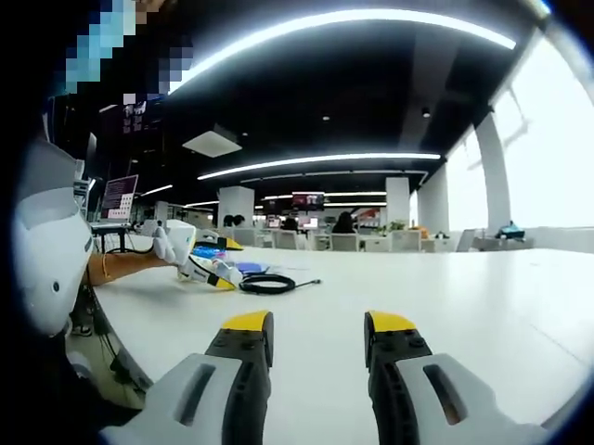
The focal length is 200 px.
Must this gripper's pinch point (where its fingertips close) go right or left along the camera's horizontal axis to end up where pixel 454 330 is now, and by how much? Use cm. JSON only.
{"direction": "right", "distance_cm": 17.9}

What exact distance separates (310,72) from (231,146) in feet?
7.183

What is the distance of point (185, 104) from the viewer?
2.221 metres

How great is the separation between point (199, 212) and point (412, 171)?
592.7 centimetres

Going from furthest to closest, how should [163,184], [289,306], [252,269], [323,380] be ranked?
[163,184] > [252,269] > [289,306] > [323,380]

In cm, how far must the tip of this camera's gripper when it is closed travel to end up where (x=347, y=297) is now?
27.4

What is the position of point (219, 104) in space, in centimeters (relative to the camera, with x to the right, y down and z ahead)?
(-153.9, -198.2, 247.1)

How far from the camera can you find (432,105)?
2.367 meters

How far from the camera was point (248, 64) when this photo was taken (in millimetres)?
1789

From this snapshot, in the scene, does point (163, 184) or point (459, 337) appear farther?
point (163, 184)

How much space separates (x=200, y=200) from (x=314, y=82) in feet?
13.693

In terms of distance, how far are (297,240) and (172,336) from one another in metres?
2.777

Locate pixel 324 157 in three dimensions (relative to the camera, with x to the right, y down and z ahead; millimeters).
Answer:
(217, -1572, 4272)

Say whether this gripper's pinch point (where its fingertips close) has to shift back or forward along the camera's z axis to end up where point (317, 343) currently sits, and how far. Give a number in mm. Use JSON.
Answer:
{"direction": "forward", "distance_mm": 78}

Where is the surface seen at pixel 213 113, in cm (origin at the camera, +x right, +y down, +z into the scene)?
(-173.4, -195.1, 266.8)

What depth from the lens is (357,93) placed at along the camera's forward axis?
2445mm

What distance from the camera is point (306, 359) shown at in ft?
0.568

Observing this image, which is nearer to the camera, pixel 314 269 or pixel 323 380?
pixel 323 380

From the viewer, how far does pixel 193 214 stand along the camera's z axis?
4.652 metres

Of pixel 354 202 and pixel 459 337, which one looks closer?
pixel 459 337

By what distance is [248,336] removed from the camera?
0.263 feet

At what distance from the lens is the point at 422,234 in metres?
2.863

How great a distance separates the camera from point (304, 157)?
172.94 inches

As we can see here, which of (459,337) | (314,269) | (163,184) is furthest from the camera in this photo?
(163,184)

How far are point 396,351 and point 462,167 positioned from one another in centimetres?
425.6

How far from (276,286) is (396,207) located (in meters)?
5.053

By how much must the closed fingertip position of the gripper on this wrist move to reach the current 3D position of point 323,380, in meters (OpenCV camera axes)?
(-0.004, 0.082, 0.009)
